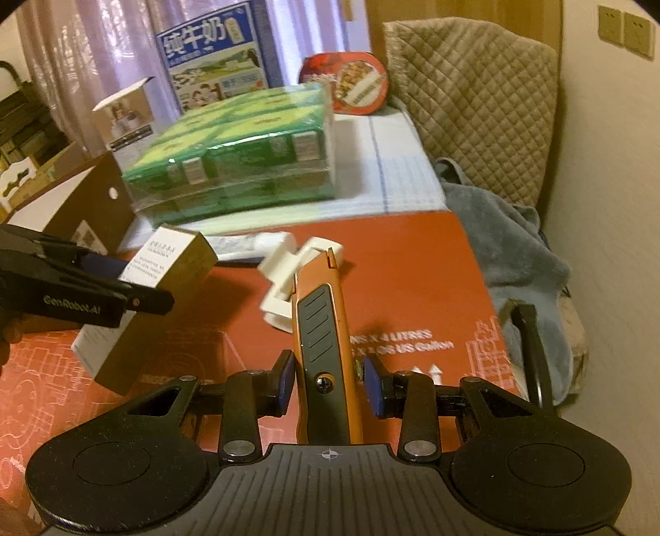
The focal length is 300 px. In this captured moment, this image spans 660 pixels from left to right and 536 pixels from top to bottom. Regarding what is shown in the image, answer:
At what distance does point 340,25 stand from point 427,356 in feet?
4.743

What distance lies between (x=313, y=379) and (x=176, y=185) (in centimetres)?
31.4

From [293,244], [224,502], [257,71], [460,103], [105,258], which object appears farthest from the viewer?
[460,103]

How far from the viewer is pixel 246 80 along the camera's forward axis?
0.504m

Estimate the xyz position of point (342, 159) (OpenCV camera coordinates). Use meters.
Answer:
(0.018, -0.179, 0.417)

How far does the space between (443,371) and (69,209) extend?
0.439m

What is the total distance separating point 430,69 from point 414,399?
0.665 m

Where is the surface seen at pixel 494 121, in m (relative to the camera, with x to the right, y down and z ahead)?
(0.376, -0.374, 0.563)

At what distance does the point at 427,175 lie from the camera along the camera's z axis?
0.366 metres

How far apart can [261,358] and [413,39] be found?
0.630 meters

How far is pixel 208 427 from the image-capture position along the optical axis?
19.2 centimetres

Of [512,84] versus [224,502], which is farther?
[512,84]

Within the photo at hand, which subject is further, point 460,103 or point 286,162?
point 460,103

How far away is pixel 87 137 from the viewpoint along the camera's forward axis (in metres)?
1.316

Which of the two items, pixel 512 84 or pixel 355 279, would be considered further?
pixel 512 84

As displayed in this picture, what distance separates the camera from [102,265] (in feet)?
0.685

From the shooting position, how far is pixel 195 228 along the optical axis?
1.195 feet

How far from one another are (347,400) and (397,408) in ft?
0.094

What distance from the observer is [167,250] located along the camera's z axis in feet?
0.743

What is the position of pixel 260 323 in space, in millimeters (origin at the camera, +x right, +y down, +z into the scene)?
(-59, 33, 257)

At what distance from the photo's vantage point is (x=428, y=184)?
1.161ft

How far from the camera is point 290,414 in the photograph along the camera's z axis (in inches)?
7.89

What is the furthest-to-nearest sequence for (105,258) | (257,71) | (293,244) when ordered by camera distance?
(257,71), (293,244), (105,258)
